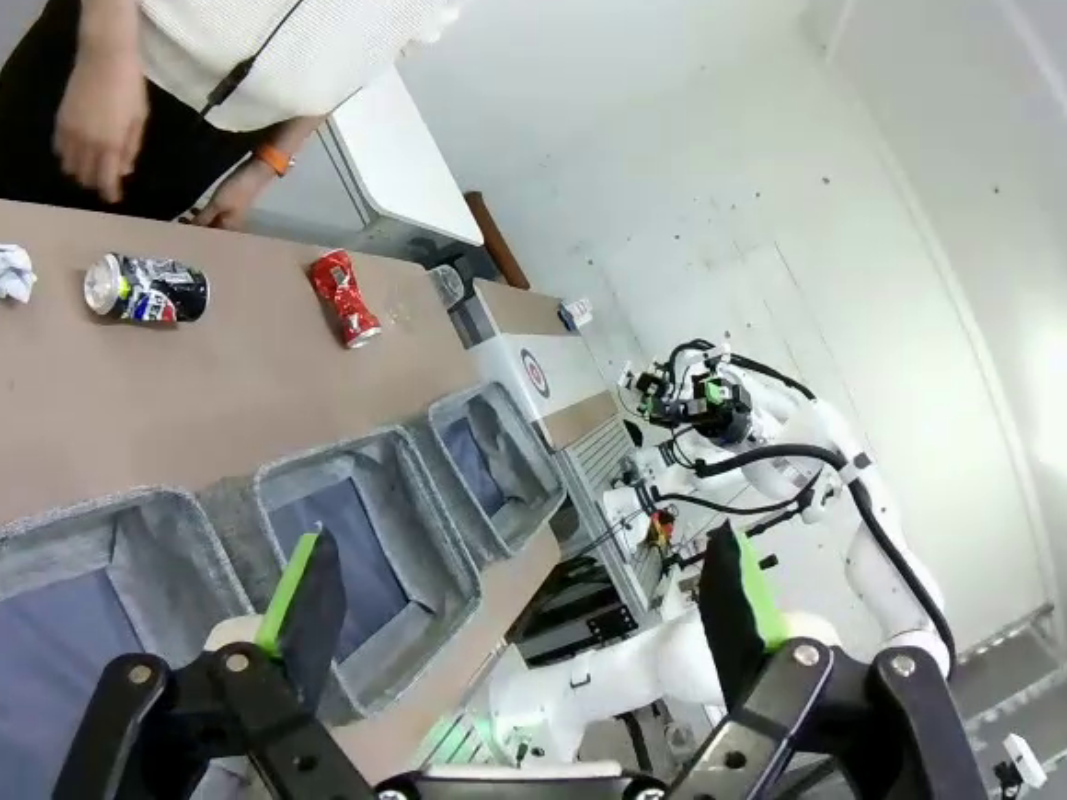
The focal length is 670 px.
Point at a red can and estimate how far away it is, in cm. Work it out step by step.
Pixel: (330, 276)
Edges: (324, 254), (363, 343)
Apparent span = √((363 - 324)² + (343 - 254)²) = 97 px
Actual span ≈ 12.7 cm
Distance from the camera = focal length · actual span / apparent span = 670 · 12.7 / 97 = 87.7 cm
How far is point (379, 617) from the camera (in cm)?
64.7
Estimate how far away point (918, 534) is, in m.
3.142
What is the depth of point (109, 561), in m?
0.402
